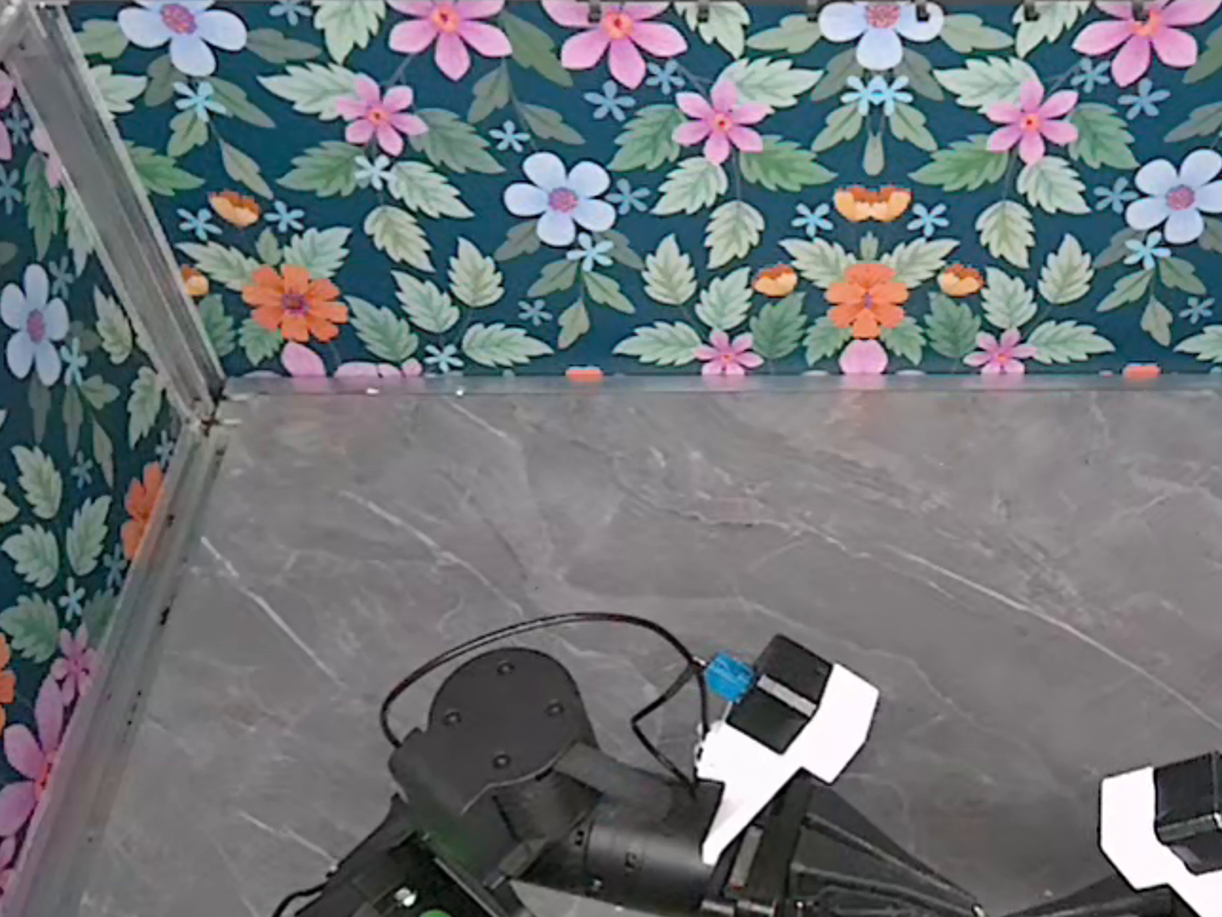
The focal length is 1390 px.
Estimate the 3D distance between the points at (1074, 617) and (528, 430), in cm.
49.1
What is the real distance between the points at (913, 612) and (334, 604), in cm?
45.4
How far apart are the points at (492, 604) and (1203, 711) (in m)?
0.547
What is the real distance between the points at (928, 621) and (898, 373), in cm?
28.2
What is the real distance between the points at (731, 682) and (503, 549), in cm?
64.0
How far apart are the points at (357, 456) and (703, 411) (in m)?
0.295
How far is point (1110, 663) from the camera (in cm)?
105.4
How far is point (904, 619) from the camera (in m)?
1.081
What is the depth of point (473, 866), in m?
0.523
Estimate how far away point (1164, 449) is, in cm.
119.7
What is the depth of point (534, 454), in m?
1.195
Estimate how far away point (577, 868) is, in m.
0.564
